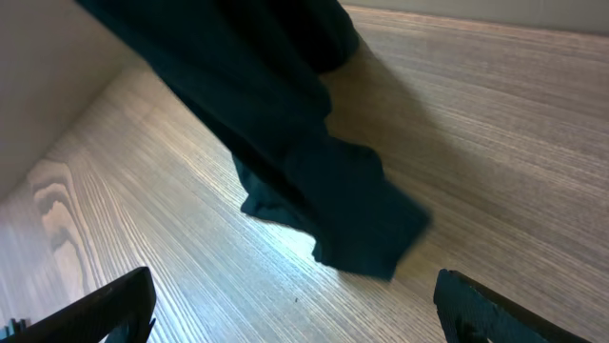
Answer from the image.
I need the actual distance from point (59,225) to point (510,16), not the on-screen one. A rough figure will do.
roughly 79 centimeters
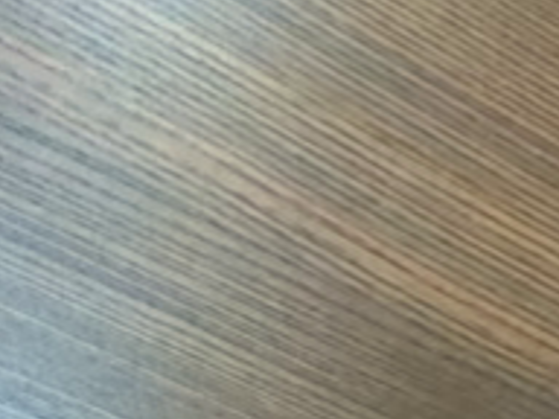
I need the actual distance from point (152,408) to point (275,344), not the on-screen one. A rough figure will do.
roughly 4 centimeters
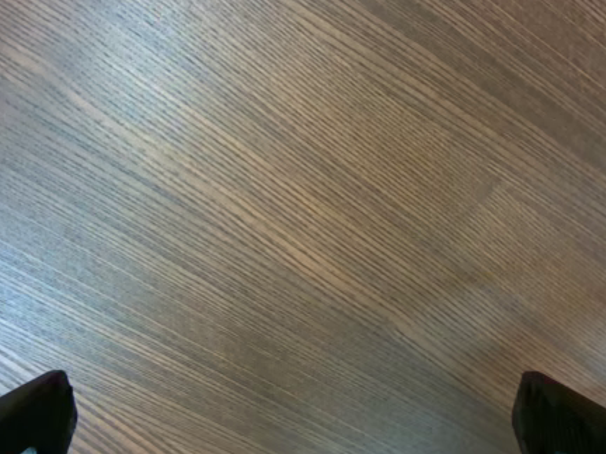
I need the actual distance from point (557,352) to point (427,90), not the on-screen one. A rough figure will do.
roughly 17 centimeters
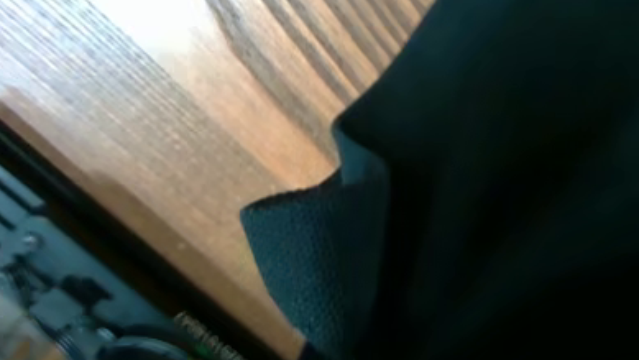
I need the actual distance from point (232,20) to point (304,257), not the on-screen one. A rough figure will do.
roughly 13 centimeters
